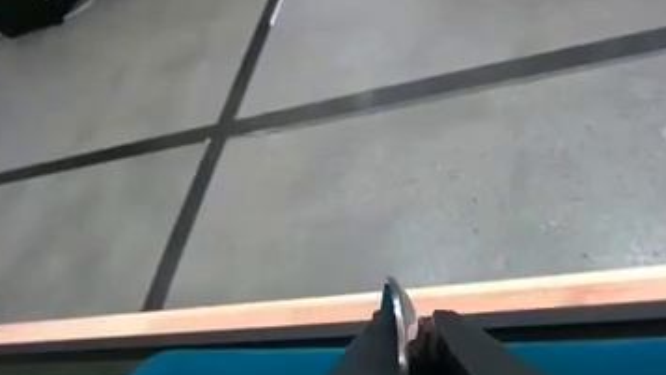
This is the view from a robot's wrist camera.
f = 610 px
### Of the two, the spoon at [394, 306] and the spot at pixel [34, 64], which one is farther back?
The spot at pixel [34, 64].

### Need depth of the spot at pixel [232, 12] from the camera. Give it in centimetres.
238cm.

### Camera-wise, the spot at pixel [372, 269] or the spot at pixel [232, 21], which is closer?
The spot at pixel [372, 269].

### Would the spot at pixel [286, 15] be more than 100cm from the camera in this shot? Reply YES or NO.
YES.

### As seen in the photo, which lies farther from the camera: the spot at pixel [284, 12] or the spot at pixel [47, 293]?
The spot at pixel [284, 12].

